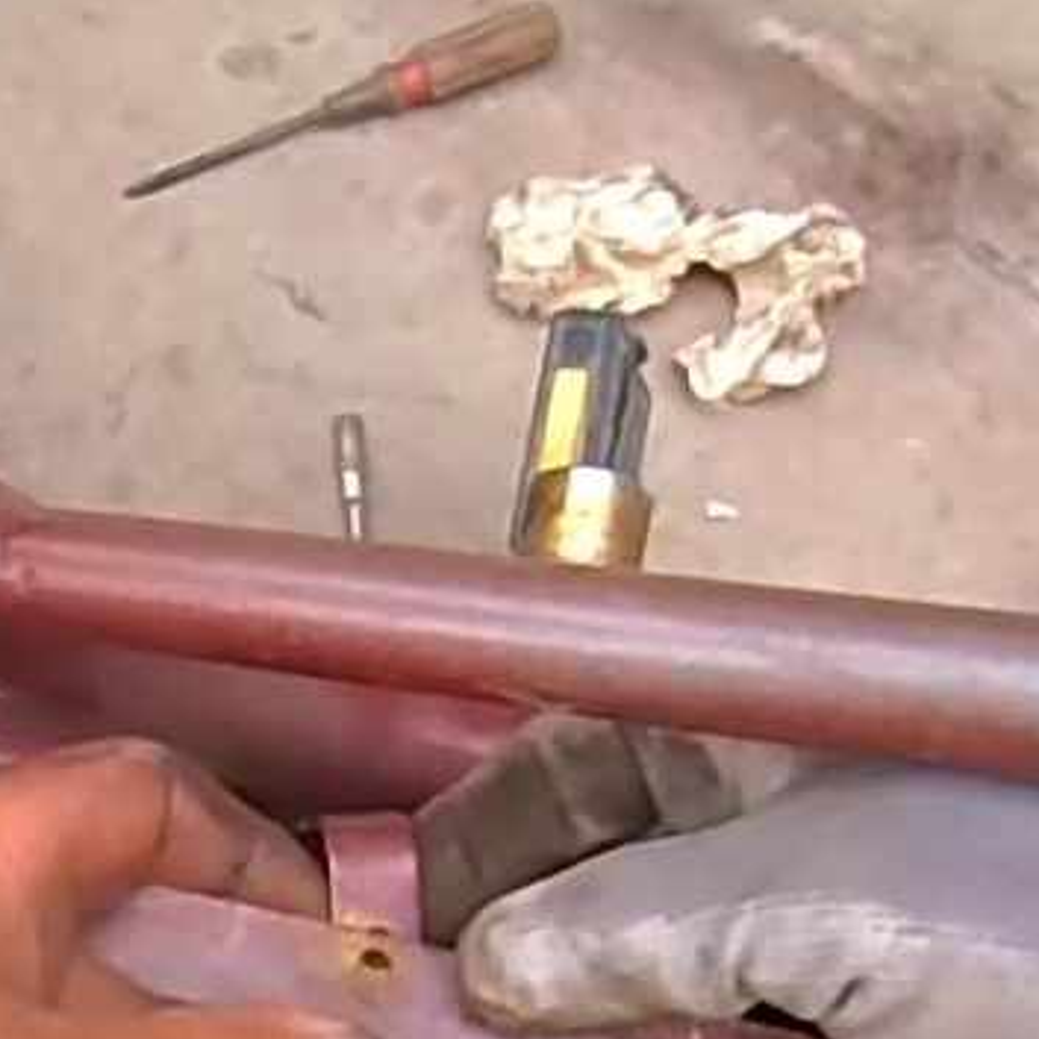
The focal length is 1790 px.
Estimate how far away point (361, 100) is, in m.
0.764
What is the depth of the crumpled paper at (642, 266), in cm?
75.3
